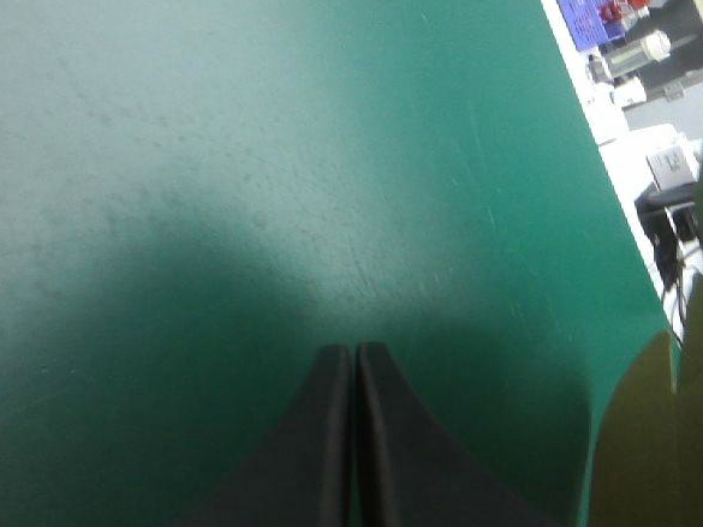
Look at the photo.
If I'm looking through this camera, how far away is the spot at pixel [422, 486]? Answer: 7.1cm
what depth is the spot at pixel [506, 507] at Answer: 6.7cm
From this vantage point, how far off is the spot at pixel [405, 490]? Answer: 7.0cm
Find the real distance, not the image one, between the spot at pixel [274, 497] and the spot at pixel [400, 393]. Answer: 3.2cm
